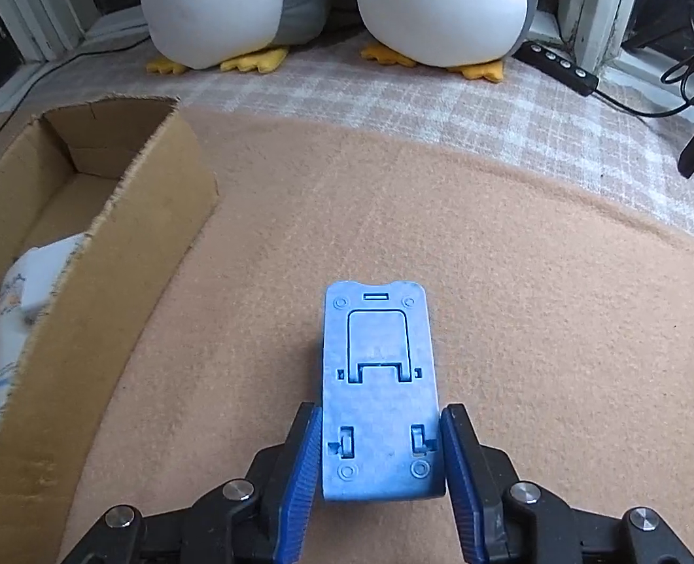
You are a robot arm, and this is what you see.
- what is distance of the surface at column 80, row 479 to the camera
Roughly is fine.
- 0.14 meters from the camera.
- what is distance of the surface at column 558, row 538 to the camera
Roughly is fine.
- 0.06 meters from the camera.
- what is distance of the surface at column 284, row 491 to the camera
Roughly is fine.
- 0.08 meters from the camera.
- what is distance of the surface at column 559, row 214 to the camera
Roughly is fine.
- 0.18 meters from the camera.
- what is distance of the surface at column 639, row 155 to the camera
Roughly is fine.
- 0.20 meters from the camera.
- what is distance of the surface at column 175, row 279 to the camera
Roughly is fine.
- 0.19 meters from the camera.
